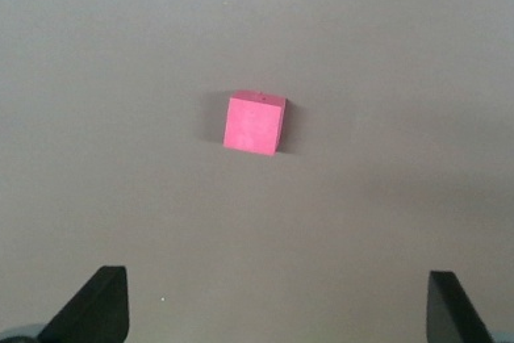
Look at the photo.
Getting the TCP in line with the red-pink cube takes 2.1 inches left and 0.7 inches up.
